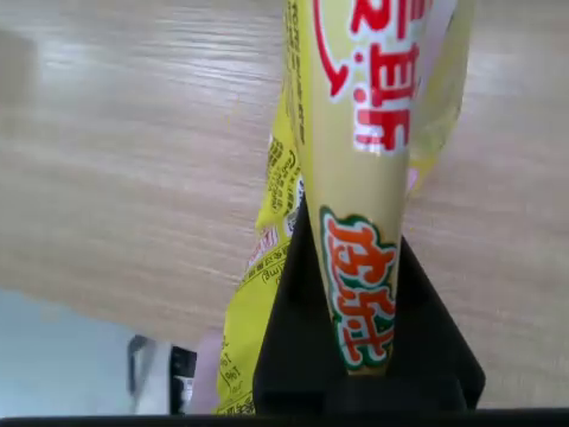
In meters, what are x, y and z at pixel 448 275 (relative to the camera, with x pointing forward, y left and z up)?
(0.237, -0.103, -0.039)

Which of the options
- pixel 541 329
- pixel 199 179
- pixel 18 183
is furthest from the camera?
pixel 18 183

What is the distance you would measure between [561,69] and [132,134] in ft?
0.940

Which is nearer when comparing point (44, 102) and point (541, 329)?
point (541, 329)

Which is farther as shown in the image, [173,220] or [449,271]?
[173,220]

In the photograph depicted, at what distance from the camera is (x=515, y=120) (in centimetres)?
22.0

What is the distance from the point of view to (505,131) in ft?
0.728

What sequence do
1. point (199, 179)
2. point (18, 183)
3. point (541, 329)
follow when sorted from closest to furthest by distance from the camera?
point (541, 329), point (199, 179), point (18, 183)

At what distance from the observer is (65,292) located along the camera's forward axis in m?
0.330

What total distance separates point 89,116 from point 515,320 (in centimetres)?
33.3

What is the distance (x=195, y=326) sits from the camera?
0.968ft

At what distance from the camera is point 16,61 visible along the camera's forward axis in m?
0.324

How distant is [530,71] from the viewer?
0.216 metres

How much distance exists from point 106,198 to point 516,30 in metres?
0.304

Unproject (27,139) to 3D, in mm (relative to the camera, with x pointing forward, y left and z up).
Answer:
(327, 210, 61)

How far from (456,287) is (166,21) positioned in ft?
0.884

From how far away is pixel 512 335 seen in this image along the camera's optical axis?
22.8 centimetres

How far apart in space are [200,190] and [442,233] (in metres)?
0.168

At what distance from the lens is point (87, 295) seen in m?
0.323

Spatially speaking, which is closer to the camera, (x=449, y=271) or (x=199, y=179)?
(x=449, y=271)

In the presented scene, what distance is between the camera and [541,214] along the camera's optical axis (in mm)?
219

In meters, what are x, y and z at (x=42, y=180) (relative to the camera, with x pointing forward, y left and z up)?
(0.326, 0.198, 0.027)

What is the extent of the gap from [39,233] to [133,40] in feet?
0.578
